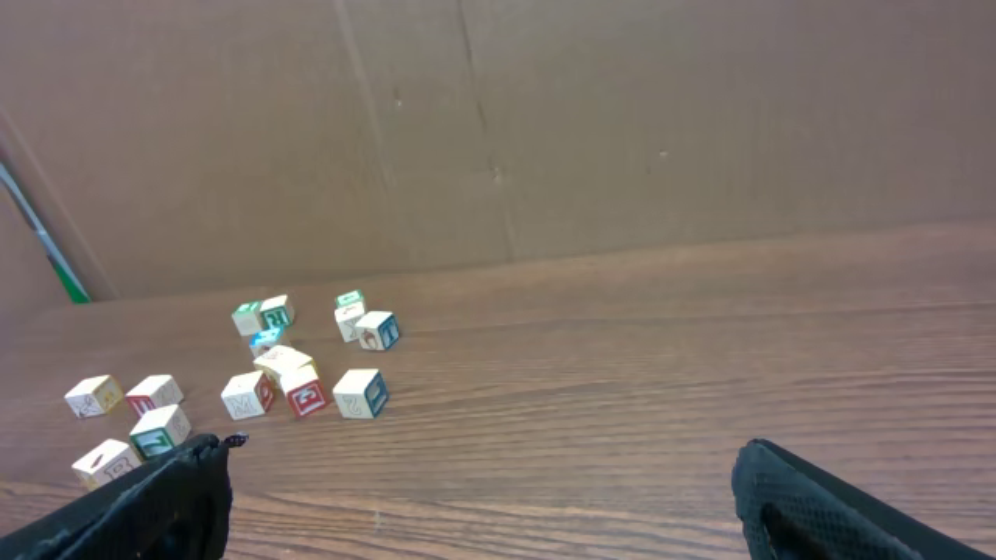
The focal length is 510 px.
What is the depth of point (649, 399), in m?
0.372
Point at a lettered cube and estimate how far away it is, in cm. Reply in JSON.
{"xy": [161, 430], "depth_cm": 42.6}
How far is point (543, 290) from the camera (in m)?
0.568
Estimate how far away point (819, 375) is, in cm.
35.6
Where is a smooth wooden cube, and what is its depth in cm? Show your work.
Location: (246, 395)
Opposite edges: (224, 400), (271, 390)
Span in the image = √((271 - 224)² + (400 - 390)²) = 48 px
True span ≈ 4.1 cm
Distance from the camera = focal length × true span / span in the image = 510 × 4.1 / 48 = 43.6 cm
